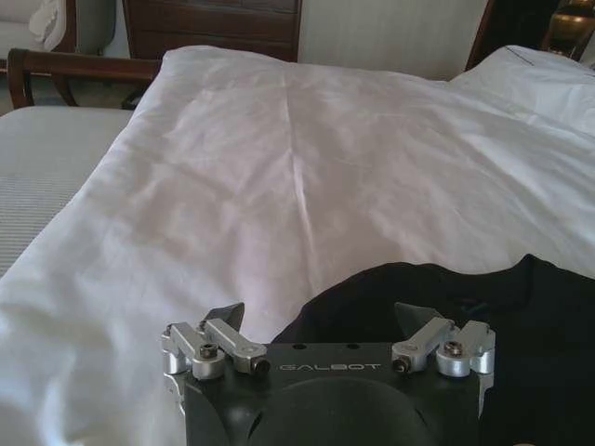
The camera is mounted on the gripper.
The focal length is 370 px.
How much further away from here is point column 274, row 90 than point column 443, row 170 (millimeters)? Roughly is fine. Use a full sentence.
The distance from the camera to point column 274, row 90 exceeds that to point column 443, row 170 by 262 mm.
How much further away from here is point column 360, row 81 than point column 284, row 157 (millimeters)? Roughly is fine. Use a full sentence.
The distance from the camera to point column 360, row 81 exceeds that to point column 284, row 157 by 503 mm.
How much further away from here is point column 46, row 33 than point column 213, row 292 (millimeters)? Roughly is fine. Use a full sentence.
The distance from the camera to point column 46, row 33 exceeds that to point column 213, row 292 by 1859 mm.
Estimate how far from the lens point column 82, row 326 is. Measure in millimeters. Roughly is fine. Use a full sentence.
Along the camera's viewing axis, point column 82, row 326 is 292 mm out.
